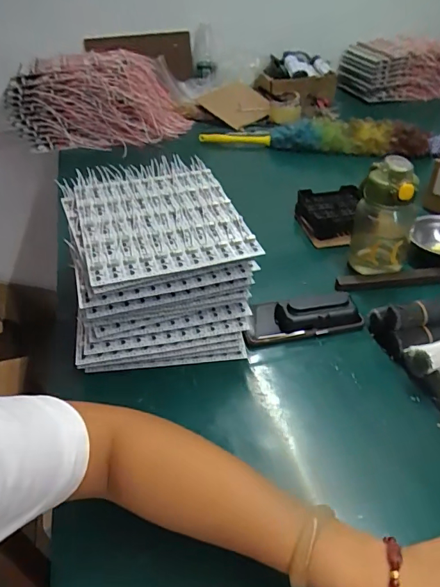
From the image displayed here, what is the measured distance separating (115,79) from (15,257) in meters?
0.763

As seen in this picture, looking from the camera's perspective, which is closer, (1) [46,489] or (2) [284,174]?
(1) [46,489]

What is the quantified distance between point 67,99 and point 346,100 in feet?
2.479

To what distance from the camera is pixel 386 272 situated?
26.09 inches

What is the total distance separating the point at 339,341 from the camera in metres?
0.578

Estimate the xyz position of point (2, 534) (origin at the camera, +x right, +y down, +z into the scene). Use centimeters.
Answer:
(-13.6, 15.1, 27.0)

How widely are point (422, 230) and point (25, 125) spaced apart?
3.209ft

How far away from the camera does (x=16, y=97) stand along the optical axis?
1110 millimetres

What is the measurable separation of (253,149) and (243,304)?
2.254 ft

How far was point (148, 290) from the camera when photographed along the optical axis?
0.499 m

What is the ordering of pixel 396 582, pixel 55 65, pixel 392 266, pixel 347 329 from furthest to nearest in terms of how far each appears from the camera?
pixel 55 65, pixel 392 266, pixel 347 329, pixel 396 582

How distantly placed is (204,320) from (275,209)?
819mm

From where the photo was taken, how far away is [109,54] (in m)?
1.164

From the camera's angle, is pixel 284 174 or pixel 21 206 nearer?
pixel 284 174

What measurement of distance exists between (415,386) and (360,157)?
67.0 cm

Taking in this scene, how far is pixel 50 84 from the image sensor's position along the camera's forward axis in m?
1.078

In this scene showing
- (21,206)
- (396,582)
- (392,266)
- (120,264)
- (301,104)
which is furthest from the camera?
(21,206)

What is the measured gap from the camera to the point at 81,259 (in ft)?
1.735

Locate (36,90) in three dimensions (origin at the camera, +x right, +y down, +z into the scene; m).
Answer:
(-0.433, -0.480, 1.080)

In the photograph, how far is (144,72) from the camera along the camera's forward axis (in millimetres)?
1172

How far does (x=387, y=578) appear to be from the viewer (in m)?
0.267

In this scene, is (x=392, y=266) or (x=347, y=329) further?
(x=392, y=266)

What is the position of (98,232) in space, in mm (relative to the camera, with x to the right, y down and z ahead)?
(-148, -73, 542)
